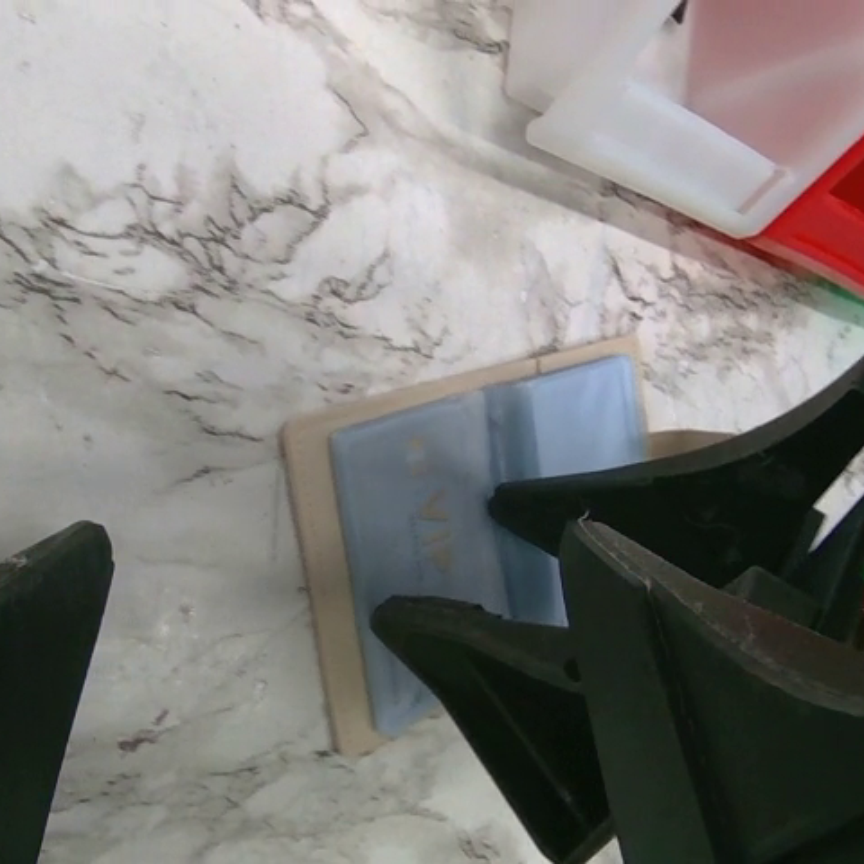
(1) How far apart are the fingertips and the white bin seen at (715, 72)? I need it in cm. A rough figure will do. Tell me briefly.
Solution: The white bin lies roughly 27 centimetres from the fingertips.
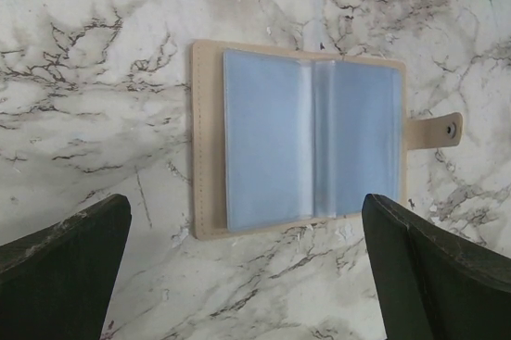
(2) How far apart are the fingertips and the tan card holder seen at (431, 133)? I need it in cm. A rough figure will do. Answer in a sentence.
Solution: The tan card holder lies roughly 18 centimetres from the fingertips.
